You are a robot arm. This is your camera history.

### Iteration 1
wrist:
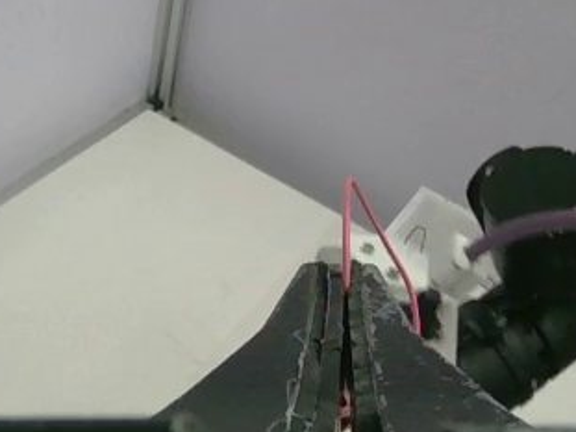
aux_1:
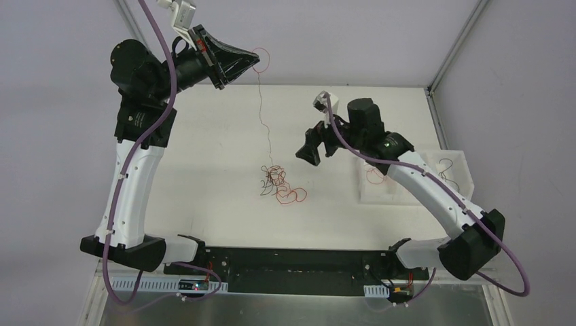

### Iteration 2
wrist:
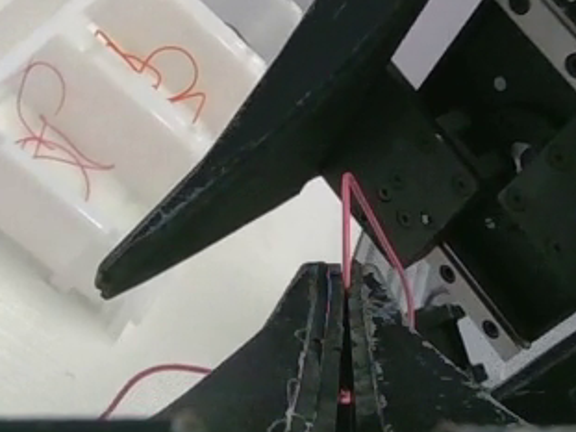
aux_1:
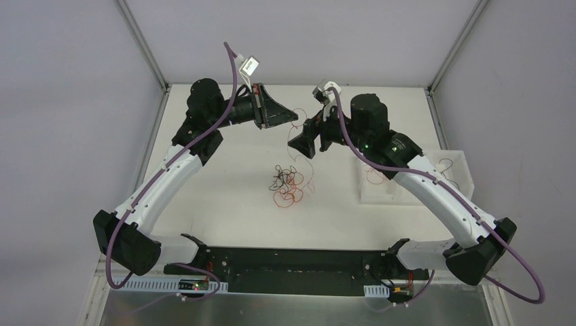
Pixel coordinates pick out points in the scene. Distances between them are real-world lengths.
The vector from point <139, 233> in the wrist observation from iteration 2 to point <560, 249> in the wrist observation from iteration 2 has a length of 10.0 cm.
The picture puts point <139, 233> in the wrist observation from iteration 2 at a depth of 19.7 cm.
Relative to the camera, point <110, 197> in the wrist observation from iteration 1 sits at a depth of 94.0 cm.
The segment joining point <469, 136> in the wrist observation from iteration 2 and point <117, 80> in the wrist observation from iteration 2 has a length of 40.4 cm.
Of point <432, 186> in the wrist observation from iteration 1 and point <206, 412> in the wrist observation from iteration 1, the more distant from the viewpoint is point <432, 186> in the wrist observation from iteration 1.
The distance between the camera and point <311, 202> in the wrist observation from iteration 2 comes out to 77.6 cm.
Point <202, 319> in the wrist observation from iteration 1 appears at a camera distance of 83.7 cm.
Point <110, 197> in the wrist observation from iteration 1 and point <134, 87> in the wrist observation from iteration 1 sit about 19.5 cm from each other.
